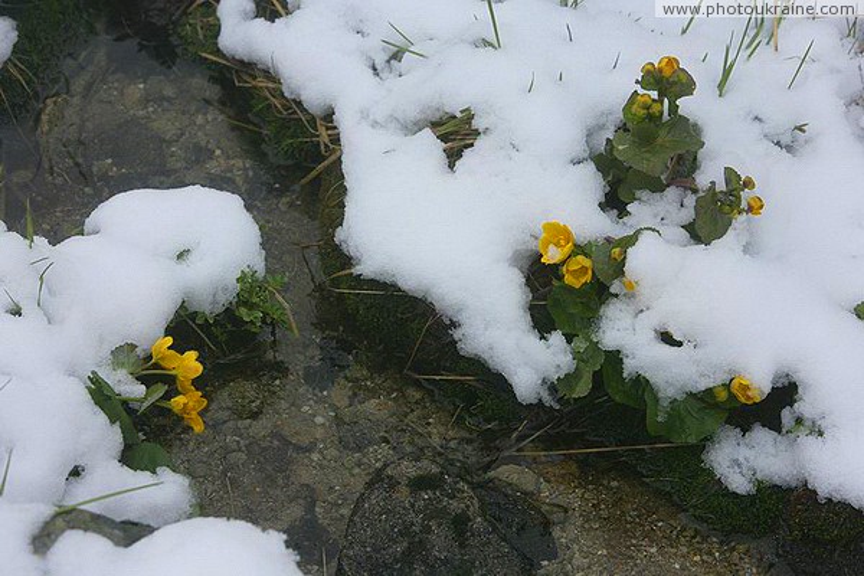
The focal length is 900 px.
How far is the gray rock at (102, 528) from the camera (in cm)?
204.9
